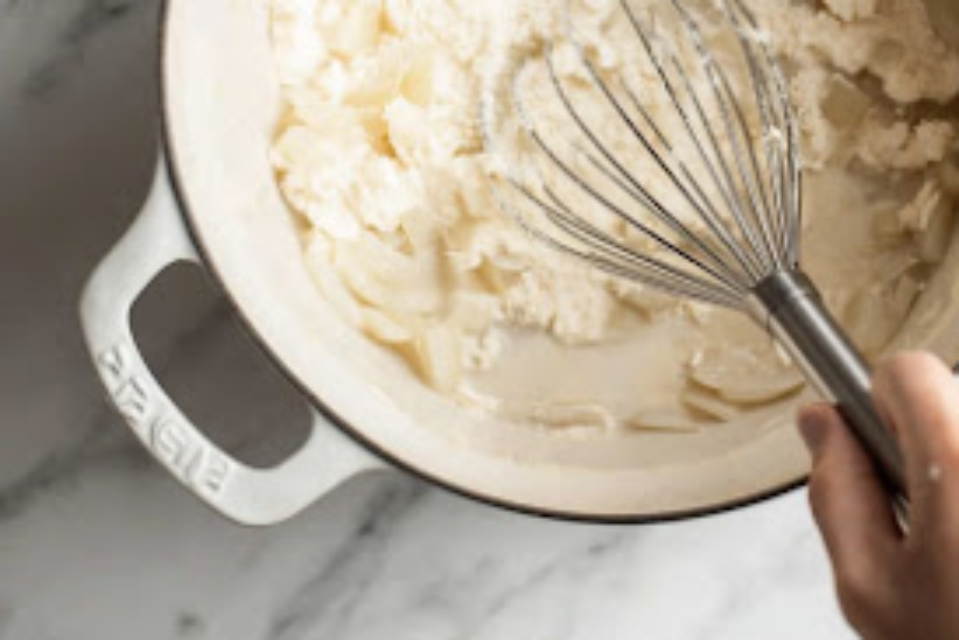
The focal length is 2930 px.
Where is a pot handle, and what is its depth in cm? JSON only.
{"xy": [166, 417], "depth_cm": 80.6}
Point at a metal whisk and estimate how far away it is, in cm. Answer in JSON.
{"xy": [680, 169], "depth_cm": 88.3}
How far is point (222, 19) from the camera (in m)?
0.87
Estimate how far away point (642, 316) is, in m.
0.89
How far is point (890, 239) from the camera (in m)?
0.89
